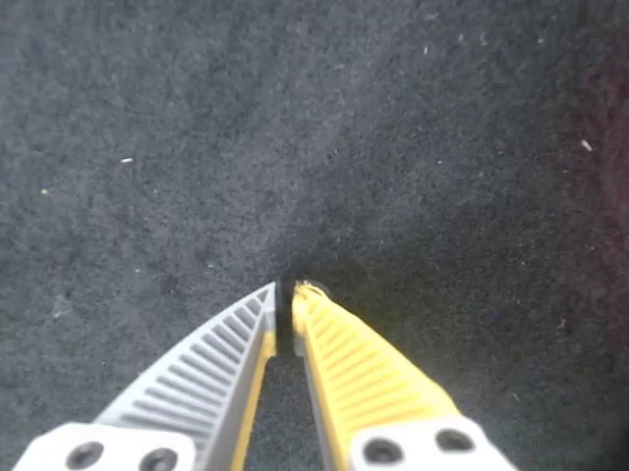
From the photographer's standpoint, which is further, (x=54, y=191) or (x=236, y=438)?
(x=54, y=191)

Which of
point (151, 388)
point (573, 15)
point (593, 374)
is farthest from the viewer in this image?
point (593, 374)

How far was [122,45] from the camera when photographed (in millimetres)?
110

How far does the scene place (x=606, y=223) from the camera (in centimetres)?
12.5

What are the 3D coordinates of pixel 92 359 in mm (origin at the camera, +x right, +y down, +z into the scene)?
(-64, 40, 137)

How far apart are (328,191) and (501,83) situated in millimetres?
51

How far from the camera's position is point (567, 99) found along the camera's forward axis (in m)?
0.11

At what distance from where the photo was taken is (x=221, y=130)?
0.12 m

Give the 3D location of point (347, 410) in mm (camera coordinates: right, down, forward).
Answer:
(8, 34, 85)

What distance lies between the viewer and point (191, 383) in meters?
0.09

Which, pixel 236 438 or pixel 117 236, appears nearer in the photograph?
pixel 236 438

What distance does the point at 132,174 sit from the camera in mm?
120

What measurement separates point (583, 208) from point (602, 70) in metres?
0.04

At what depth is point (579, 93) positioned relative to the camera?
0.374 feet

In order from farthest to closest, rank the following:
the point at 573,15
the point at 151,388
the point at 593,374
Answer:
the point at 593,374
the point at 573,15
the point at 151,388

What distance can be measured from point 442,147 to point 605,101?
0.139 feet

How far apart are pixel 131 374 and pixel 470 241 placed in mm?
109

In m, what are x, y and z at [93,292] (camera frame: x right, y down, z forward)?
(-0.061, 0.018, 0.130)

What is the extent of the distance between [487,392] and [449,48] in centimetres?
10.4

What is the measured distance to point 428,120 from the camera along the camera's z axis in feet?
0.38

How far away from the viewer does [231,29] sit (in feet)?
0.36

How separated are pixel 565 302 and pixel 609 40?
0.07 meters

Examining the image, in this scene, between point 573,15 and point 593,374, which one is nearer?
point 573,15
